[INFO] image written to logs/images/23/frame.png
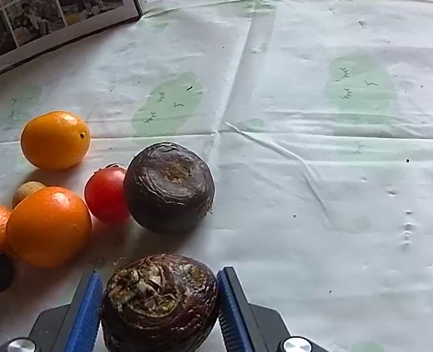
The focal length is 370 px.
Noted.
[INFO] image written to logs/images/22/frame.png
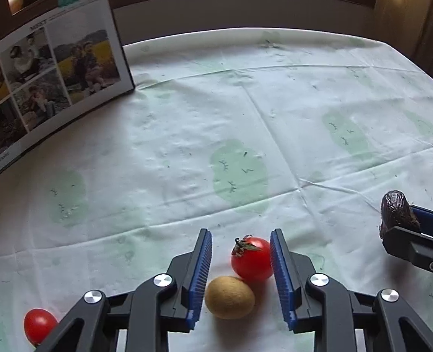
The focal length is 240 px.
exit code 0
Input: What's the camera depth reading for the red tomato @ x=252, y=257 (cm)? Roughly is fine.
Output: 12 centimetres
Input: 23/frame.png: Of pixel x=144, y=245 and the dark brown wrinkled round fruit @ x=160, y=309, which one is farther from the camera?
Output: Pixel x=144, y=245
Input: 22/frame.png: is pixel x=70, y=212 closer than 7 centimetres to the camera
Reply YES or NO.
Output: NO
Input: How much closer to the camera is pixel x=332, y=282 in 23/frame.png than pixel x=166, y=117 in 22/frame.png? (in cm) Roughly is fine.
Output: 10 centimetres
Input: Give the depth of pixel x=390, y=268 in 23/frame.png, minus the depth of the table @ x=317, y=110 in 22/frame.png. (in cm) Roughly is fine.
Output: -10 centimetres
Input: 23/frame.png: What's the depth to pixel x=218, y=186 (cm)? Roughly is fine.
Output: 18 centimetres
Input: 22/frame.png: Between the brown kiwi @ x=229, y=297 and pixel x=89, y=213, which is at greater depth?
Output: Pixel x=89, y=213
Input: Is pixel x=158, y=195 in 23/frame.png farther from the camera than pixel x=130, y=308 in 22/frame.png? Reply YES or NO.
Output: YES
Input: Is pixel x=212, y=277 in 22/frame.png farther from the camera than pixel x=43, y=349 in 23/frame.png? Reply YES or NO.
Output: YES
